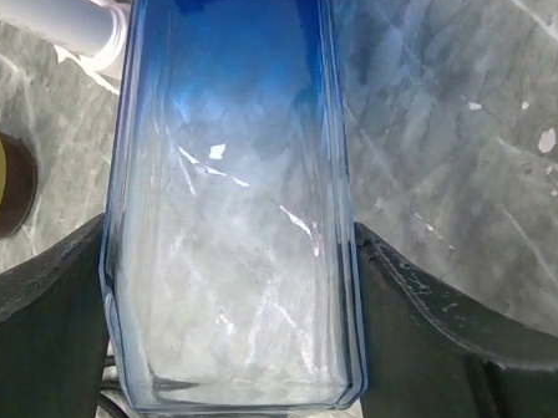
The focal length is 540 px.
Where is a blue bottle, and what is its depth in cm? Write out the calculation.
Location: (228, 248)
Edge pixels: (113, 171), (345, 152)
Span in pixels = √((345 - 113)² + (171 - 152)²) = 233 px
True span ≈ 5.8 cm
Distance from the camera = focal length · true span / span in pixels = 540 · 5.8 / 233 = 13.4 cm
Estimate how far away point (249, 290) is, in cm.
11.9
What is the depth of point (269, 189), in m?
0.129
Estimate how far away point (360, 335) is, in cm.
11.6
